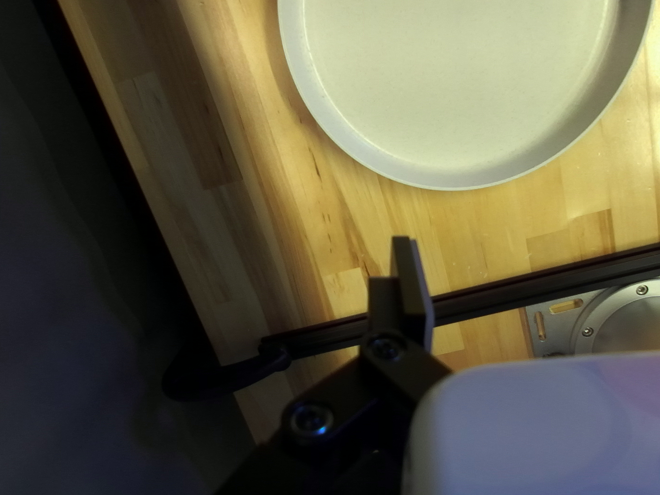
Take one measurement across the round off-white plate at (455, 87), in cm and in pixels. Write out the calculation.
Physical size ≈ 22.4 cm
Edges: (300, 94), (616, 94)
Size in the image = 616 - 300 = 316 px
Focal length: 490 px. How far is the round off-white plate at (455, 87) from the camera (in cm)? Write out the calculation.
Depth = focal length × physical size / size in the image = 490 × 22.4 / 316 = 34.7 cm
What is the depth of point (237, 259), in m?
0.421
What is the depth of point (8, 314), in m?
0.367
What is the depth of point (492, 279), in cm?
42.1
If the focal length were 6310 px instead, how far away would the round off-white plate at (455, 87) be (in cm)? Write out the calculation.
Depth = focal length × physical size / size in the image = 6310 × 22.4 / 316 = 447.3 cm
